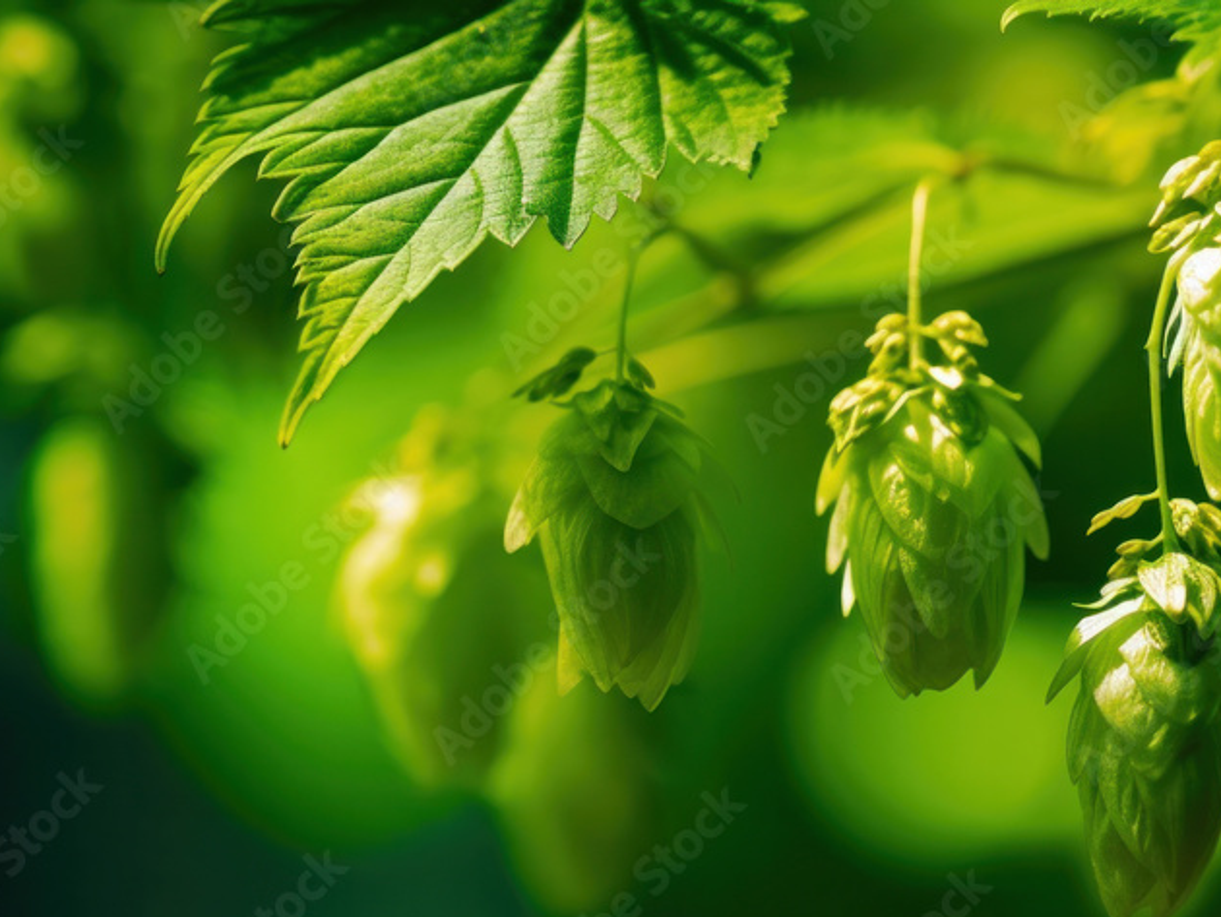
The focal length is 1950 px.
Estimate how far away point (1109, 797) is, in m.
0.213
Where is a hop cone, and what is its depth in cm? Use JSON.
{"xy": [931, 506], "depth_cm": 21.8}
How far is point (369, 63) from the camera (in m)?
0.223
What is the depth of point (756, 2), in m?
0.224
